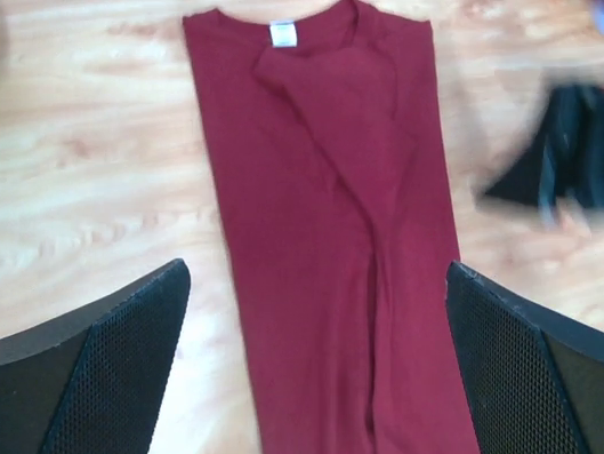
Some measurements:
In the real scene, the collar label located at x=281, y=33 and the maroon t-shirt located at x=336, y=259 are separated by 24 cm, point to point.
The camera is separated from the collar label located at x=281, y=33 by 46 cm.
Relative to the camera, pixel x=448, y=77 sits at a depth of 49 cm.
Between the maroon t-shirt located at x=336, y=259 and pixel x=56, y=361, the one more in the foreground is pixel x=56, y=361.
The camera sees pixel x=440, y=129 at a depth of 47 cm.
